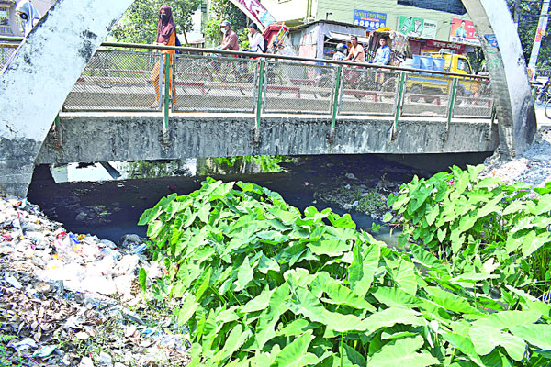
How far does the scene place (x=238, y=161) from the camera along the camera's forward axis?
12.8 meters

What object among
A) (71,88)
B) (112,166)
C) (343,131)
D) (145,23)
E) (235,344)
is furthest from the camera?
(145,23)

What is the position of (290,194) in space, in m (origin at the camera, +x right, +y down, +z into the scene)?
(0.33, 0.25, 9.91)

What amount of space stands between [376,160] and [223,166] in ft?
13.9

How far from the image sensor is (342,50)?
1583 cm

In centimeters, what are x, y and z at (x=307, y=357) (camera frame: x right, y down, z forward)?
(19, 106, 281)

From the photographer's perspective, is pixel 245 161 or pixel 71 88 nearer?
pixel 71 88

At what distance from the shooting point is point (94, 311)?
4.00m

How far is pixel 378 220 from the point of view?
8750mm

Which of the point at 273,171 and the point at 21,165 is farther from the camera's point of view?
the point at 273,171

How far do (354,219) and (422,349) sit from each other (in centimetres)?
590

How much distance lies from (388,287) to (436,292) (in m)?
0.40

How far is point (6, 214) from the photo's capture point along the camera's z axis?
16.8 ft

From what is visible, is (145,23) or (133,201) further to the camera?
(145,23)

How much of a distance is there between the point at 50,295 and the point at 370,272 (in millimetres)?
2704

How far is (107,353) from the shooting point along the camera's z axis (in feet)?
11.7

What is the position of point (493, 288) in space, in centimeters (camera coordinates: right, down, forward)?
(273, 132, 576)

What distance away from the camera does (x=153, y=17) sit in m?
23.2

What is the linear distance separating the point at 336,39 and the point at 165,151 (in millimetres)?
11993

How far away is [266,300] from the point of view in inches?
133

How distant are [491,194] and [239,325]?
4.17 meters

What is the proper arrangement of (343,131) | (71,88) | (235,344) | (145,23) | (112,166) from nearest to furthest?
1. (235,344)
2. (71,88)
3. (343,131)
4. (112,166)
5. (145,23)

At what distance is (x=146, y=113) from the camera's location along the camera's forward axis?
6.59 meters
